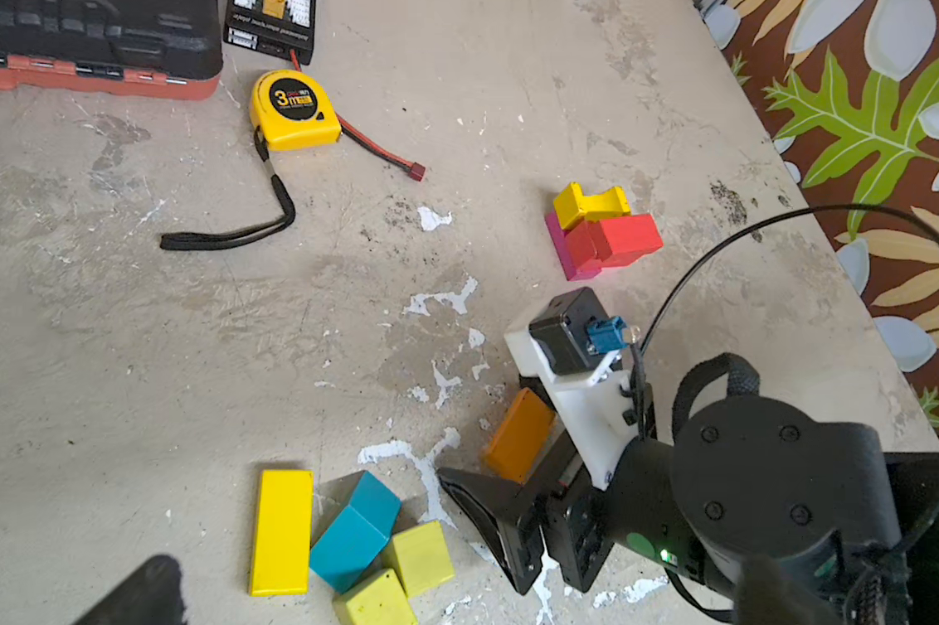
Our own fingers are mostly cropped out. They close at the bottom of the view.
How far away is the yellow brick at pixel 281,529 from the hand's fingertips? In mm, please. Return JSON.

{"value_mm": 238}

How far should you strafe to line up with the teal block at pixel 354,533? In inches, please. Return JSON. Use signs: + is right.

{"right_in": -2.1}

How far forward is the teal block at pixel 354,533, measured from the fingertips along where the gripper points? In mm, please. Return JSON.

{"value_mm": 155}

